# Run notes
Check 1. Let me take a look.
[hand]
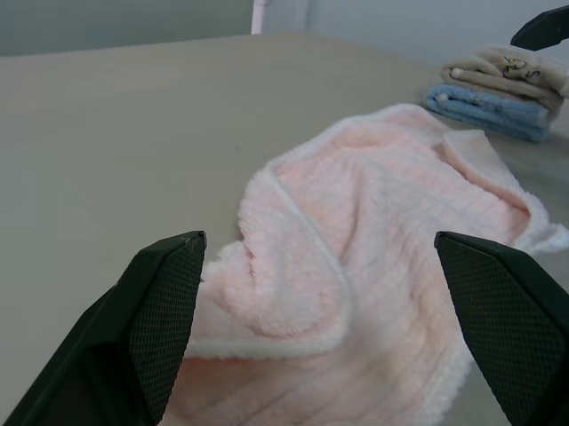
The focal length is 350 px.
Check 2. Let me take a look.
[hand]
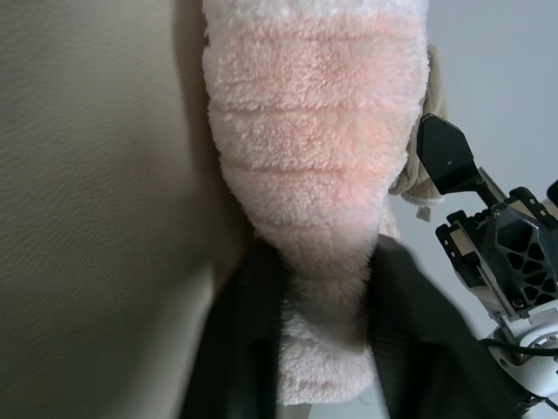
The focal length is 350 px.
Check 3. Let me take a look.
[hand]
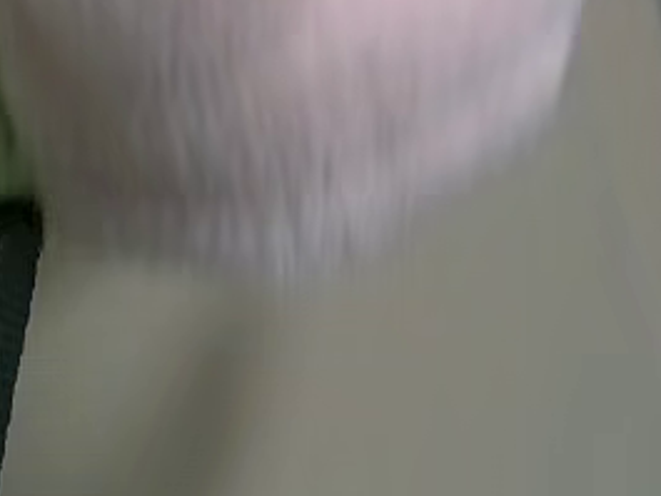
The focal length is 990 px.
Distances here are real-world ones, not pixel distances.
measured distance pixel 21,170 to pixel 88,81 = 2cm
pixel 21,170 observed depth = 9cm
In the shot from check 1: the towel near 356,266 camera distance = 19cm
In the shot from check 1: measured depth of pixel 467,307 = 9cm
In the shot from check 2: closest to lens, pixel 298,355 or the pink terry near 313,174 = The pink terry near 313,174
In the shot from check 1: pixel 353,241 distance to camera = 21cm
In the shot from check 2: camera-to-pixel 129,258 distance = 7cm
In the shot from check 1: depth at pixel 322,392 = 14cm
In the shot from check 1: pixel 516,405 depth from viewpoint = 7cm
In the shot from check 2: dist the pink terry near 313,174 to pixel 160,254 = 4cm
